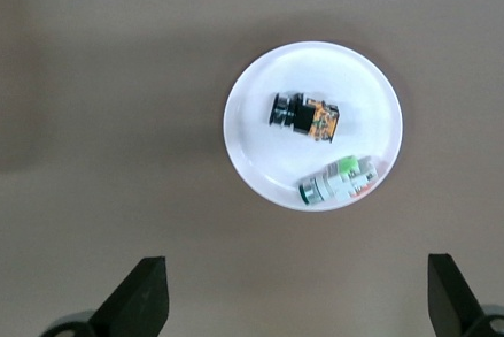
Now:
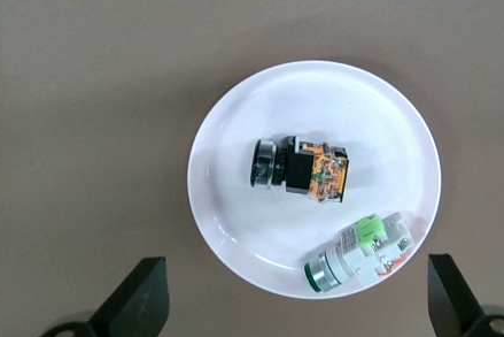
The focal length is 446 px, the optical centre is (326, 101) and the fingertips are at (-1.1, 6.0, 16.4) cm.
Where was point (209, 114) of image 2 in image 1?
[244, 72]
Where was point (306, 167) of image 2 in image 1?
[309, 116]
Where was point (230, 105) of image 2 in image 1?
[259, 66]
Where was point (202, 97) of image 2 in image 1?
[239, 58]
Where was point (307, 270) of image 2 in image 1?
[300, 189]
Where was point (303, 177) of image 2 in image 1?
[306, 123]
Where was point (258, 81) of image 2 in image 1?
[281, 52]
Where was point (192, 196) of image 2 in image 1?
[225, 127]
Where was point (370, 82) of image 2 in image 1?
[360, 61]
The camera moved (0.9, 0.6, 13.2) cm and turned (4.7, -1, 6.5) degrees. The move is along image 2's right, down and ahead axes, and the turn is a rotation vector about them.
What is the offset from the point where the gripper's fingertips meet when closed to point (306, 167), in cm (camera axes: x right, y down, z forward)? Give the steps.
Same point in image 1: (309, 116)
Lens distortion: small, but the point shifts too little to triangulate reliably
Depth ≈ 30.7 cm
Right of the camera = (x - centre x) × depth / focal length = (306 - 326) × 30.7 / 446 = -1.4 cm
Down from the camera = (y - centre y) × depth / focal length = (167 - 101) × 30.7 / 446 = 4.5 cm
From the fingertips = (right, down, depth) - fingertips = (-1.4, 4.5, 30.7) - (-1.1, 6.0, 16.4) = (-0.3, -1.5, 14.3) cm
Between the fingers? no
